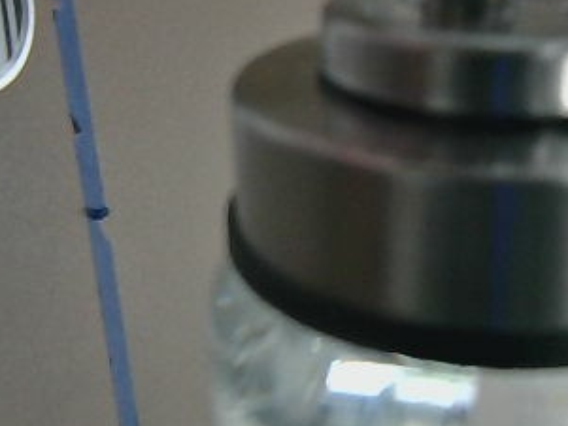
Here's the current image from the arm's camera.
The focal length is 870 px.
How far is point (148, 287) from me, looking through this camera? (in mm) A rough figure will do.

313 millimetres

I want to know how far point (202, 285) is from the camera. (in mm) A rough figure will do.

349 millimetres

What's the camera depth reading for point (176, 217)? (in mm) A rough figure will do.

328 millimetres

